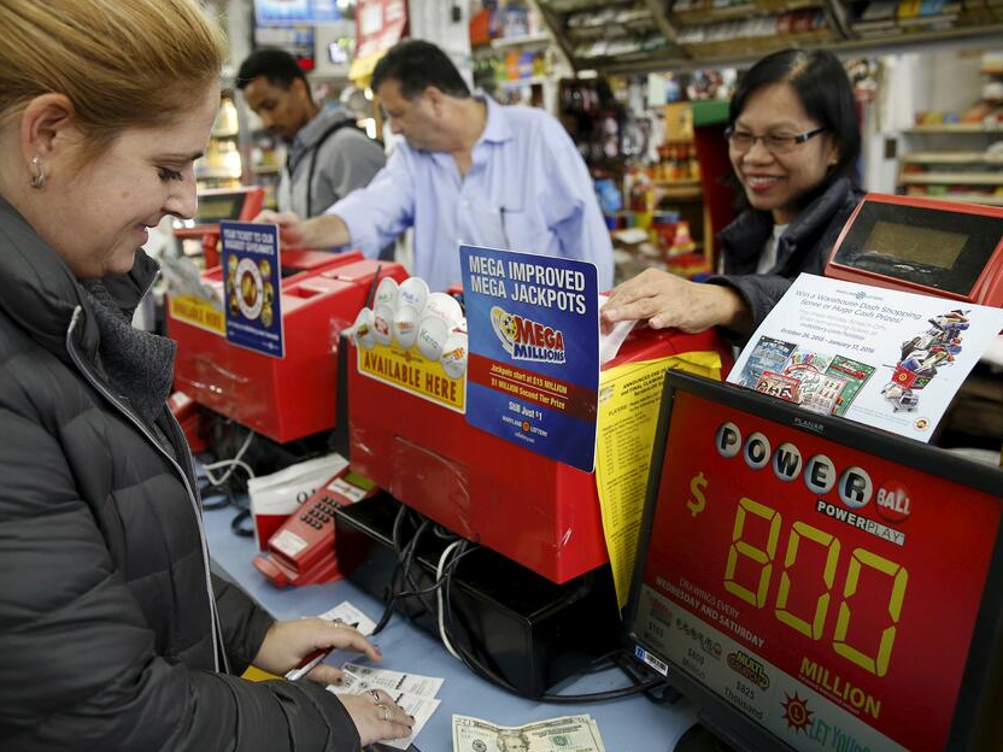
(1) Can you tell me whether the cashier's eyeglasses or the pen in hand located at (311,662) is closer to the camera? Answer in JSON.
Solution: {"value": "pen in hand"}
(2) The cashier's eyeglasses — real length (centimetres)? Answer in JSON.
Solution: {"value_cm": 14}
